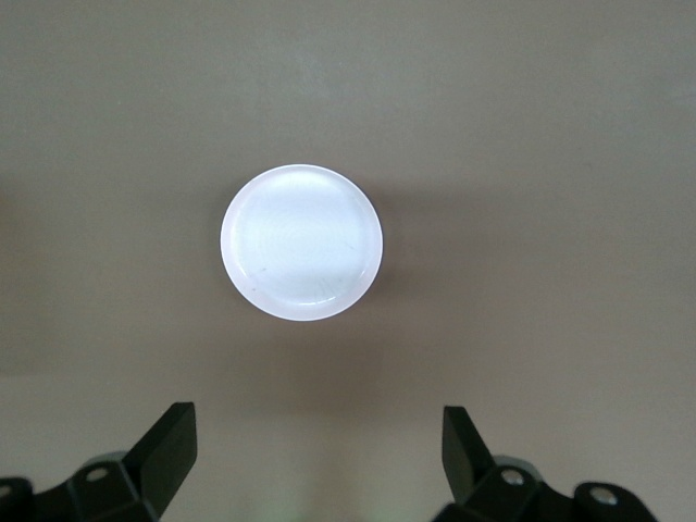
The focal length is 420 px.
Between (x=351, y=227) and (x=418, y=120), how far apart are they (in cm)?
14.2

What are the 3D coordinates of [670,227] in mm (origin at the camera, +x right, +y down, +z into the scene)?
(393, -43, 512)

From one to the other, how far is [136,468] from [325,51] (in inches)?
17.18

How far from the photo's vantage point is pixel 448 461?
5.47 inches

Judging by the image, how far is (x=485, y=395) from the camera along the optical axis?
1.865 ft

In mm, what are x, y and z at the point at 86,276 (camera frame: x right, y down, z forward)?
(-320, 17, 505)

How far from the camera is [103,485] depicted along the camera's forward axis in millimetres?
102

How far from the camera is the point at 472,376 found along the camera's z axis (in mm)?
560

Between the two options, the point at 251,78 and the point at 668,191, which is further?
the point at 668,191

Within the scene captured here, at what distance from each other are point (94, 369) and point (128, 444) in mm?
119

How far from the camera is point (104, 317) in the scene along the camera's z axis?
520mm

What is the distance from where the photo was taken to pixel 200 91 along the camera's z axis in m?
0.45

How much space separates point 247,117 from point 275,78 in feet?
0.17

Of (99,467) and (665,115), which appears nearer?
(99,467)

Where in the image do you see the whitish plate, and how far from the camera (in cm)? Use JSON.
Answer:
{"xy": [303, 240], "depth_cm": 49.9}

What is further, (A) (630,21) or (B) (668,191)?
(B) (668,191)

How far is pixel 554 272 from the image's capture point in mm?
524

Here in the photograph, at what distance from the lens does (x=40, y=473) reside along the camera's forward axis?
580 millimetres
